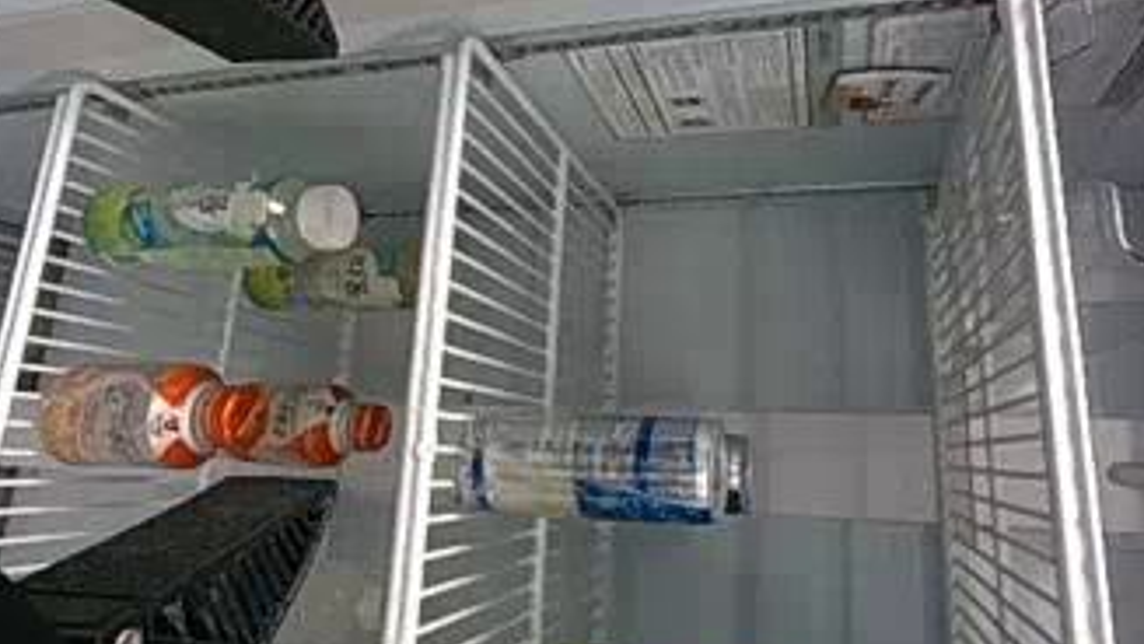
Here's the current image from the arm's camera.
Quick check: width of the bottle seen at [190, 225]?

My estimate is 0.052m.

